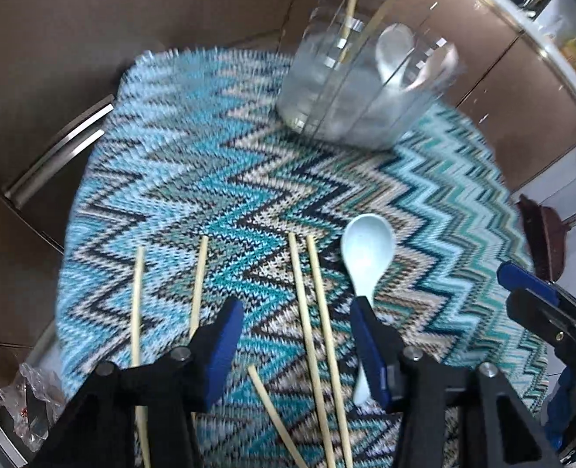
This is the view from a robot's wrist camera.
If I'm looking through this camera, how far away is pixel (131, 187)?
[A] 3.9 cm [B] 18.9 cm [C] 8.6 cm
[B]
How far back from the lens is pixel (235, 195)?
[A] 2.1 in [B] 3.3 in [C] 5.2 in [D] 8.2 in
[D]
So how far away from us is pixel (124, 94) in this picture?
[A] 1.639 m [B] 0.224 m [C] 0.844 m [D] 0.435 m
[B]
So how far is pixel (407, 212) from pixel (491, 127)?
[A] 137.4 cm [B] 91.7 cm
[B]
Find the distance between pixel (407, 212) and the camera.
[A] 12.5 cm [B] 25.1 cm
[B]
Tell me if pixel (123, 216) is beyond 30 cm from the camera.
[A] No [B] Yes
[A]
